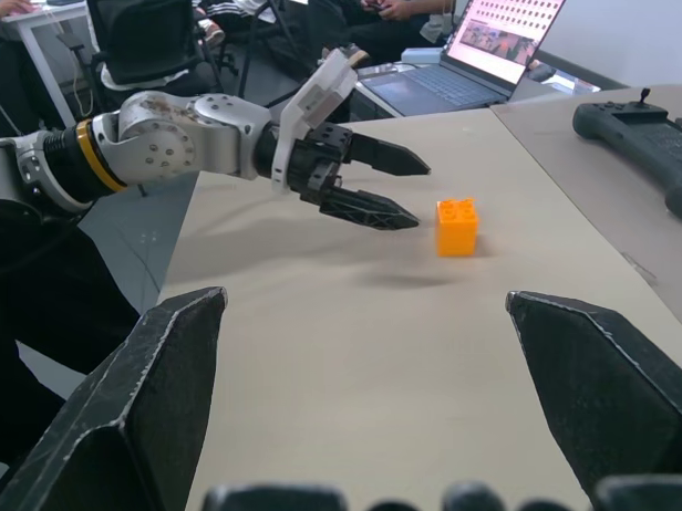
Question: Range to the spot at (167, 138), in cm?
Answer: 34.4

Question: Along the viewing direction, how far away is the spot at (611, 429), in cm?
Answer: 7.0

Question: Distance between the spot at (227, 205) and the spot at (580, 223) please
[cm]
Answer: 34.1

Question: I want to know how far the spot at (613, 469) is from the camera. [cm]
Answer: 7.0

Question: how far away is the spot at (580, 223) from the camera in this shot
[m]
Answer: 0.396

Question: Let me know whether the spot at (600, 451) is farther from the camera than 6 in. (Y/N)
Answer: N

